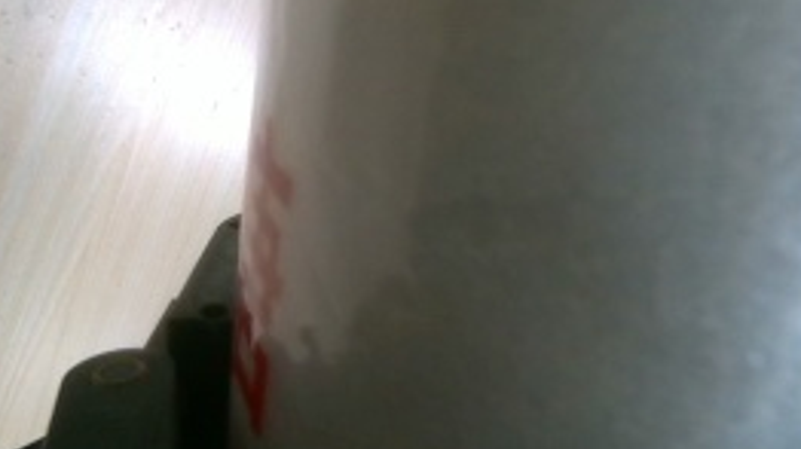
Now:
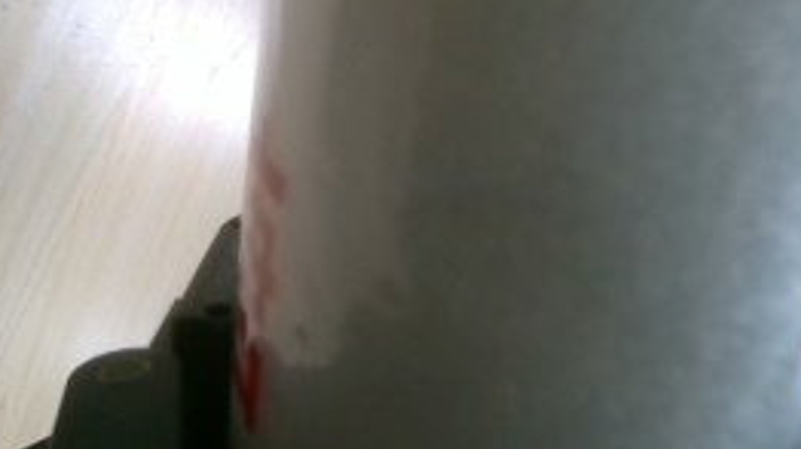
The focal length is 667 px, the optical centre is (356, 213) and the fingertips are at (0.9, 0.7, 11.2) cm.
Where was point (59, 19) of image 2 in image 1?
[63, 68]
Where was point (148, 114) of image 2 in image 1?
[151, 154]
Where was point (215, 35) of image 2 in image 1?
[216, 71]
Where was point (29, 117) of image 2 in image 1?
[34, 166]
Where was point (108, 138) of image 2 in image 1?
[113, 182]
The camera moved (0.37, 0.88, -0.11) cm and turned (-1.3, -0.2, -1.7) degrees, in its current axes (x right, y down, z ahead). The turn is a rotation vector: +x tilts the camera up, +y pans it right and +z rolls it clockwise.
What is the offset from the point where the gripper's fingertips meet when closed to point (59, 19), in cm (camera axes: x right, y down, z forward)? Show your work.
In image 1: (63, 68)
Lens distortion: small
Without the rotation = (63, 68) rotated by (1.3, 0.2, 1.7) degrees = (69, 44)
Disparity in y = 44 - 19 = 25 px
Pixels from centre = 44 - 213 = -169 px
Depth = (focal length × move down - pixels from centre × move ahead) / disparity = (667 × 0.88 - (-169) × (-0.11)) / 25 = (586.96 - 18.59) / 25 = 568.37 / 25 = 22.7 cm
Right of the camera = (x - centre x) × depth / focal length = (59 - 356) × 22.7 / 667 = -10.1 cm
Down from the camera = (y - centre y) × depth / focal length = (19 - 213) × 22.7 / 667 = -6.6 cm
From the fingertips = (right, down, depth) - fingertips = (-10.1, -6.6, 22.7) - (0.9, 0.7, 11.2) = (-11.0, -7.3, 11.5) cm
Would closing now pinch that exact spot? no
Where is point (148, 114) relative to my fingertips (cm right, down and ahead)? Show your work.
In image 1: (151, 154)
Lens distortion: small
Without the rotation = (151, 154) rotated by (1.3, 0.2, 1.7) degrees = (155, 133)
Disparity in y = 133 - 114 = 19 px
Pixels from centre = 133 - 213 = -80 px
Depth = (focal length × move down - pixels from centre × move ahead) / disparity = (667 × 0.88 - (-80) × (-0.11)) / 19 = (586.96 - 8.8) / 19 = 578.16 / 19 = 30.4 cm
Right of the camera = (x - centre x) × depth / focal length = (148 - 356) × 30.4 / 667 = -9.5 cm
Down from the camera = (y - centre y) × depth / focal length = (114 - 213) × 30.4 / 667 = -4.5 cm
From the fingertips = (right, down, depth) - fingertips = (-9.5, -4.5, 30.4) - (0.9, 0.7, 11.2) = (-10.4, -5.2, 19.2) cm
Would closing now pinch that exact spot? no
